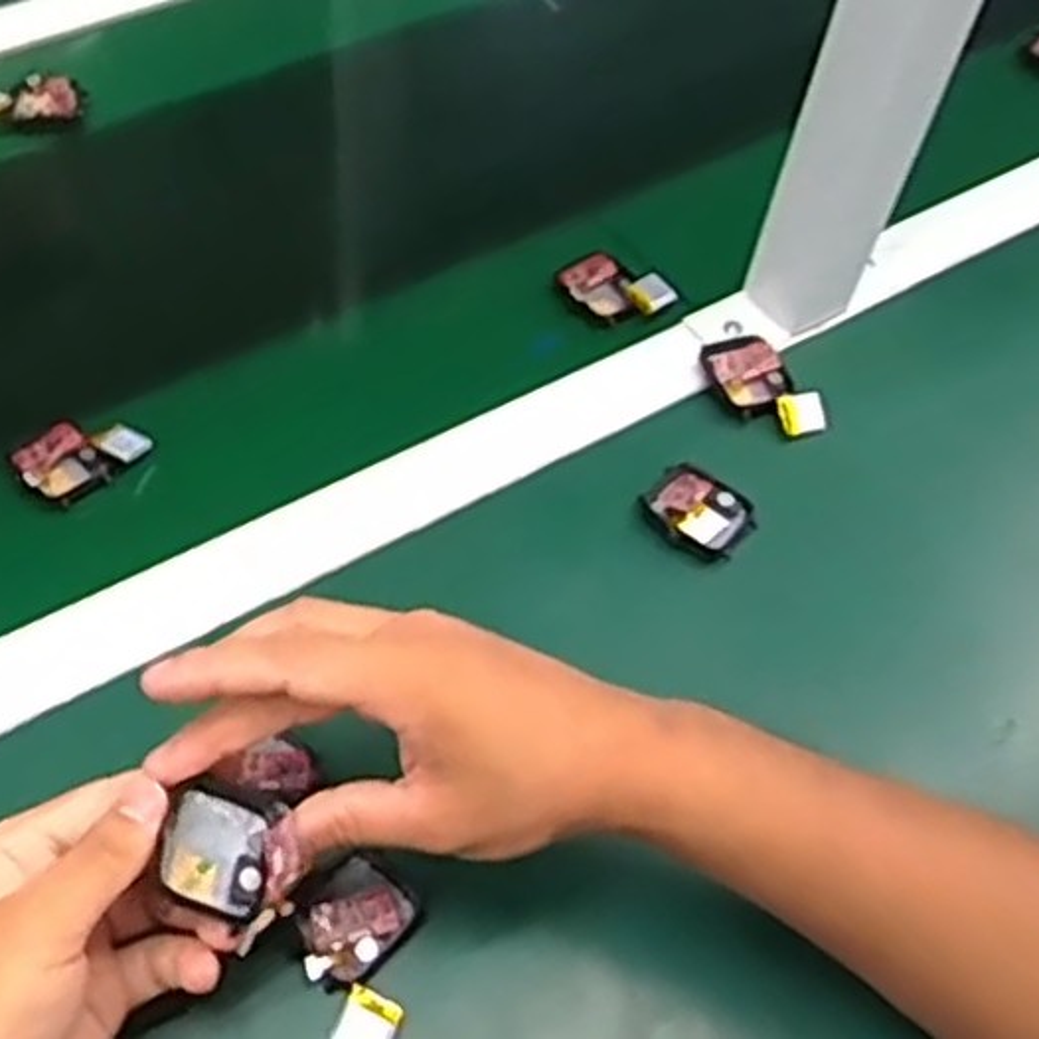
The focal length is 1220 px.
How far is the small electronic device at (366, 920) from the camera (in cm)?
44.2
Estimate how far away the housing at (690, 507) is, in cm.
55.6
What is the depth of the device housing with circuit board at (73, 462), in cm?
57.0
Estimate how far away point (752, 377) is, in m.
0.600
